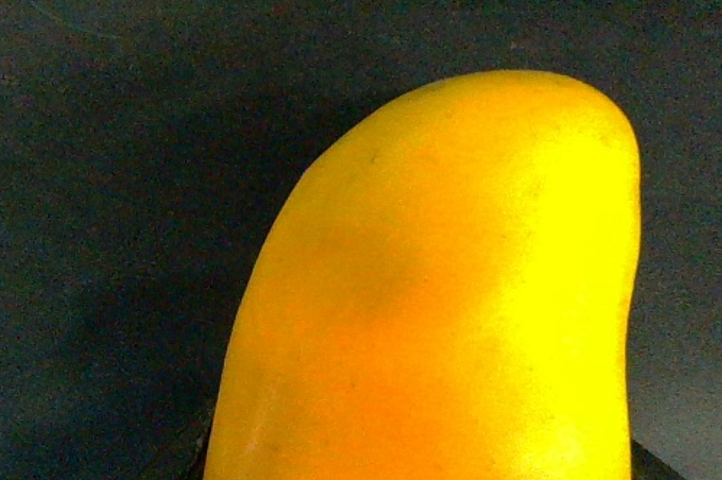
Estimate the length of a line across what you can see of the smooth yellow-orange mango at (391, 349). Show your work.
Real size: about 5.1 cm
Opposite edges: (229, 345), (624, 355)
Size in the image = sqrt((624 - 229)^2 + (355 - 345)^2) = 395 px
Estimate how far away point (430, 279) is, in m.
0.066
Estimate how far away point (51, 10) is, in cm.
13.9
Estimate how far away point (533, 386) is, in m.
0.065
